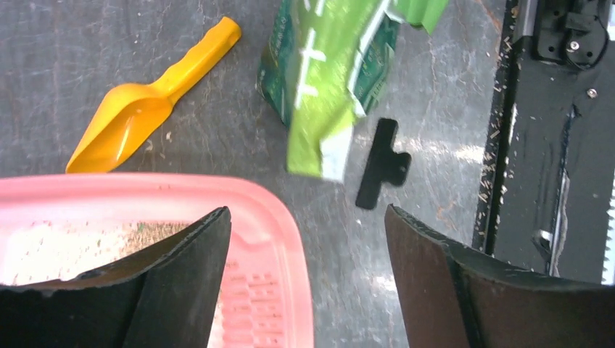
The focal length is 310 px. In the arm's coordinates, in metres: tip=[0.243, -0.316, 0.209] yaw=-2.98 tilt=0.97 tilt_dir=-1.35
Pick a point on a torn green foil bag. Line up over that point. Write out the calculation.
Torn green foil bag: at (327, 52)
Where the gripper would land: (324, 206)
Offset right in the image ≈ 0.008 m
Offset up in the image ≈ 0.083 m
Image right, in the arm's axes = (cos(yaw), sin(yaw)) = (cos(-2.98), sin(-2.98)) = (-0.987, -0.161)
Image up, in the arm's axes = (-sin(yaw), cos(yaw)) = (0.161, -0.987)
Move = offset right × image right + offset up × image up = 0.008 × (-0.987, -0.161) + 0.083 × (0.161, -0.987) = (0.005, -0.083) m
Goal = tip + move = (0.243, -0.316) + (0.005, -0.083) = (0.248, -0.399) m
Distance to move = √(0.005² + (-0.083)²) = 0.083 m
Lined up before moving (within 0.02 m)? 0.083 ≥ 0.02, so no
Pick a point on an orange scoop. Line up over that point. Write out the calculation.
Orange scoop: at (135, 108)
Where the gripper would land: (324, 206)
Offset right in the image ≈ -0.187 m
Offset up in the image ≈ 0.098 m
Image right, in the arm's axes = (cos(yaw), sin(yaw)) = (cos(-2.98), sin(-2.98)) = (-0.987, -0.161)
Image up, in the arm's axes = (-sin(yaw), cos(yaw)) = (0.161, -0.987)
Move = offset right × image right + offset up × image up = -0.187 × (-0.987, -0.161) + 0.098 × (0.161, -0.987) = (0.200, -0.067) m
Goal = tip + move = (0.243, -0.316) + (0.200, -0.067) = (0.443, -0.383) m
Distance to move = √(0.200² + (-0.067)²) = 0.211 m
Lined up before moving (within 0.02 m)? 0.211 ≥ 0.02, so no
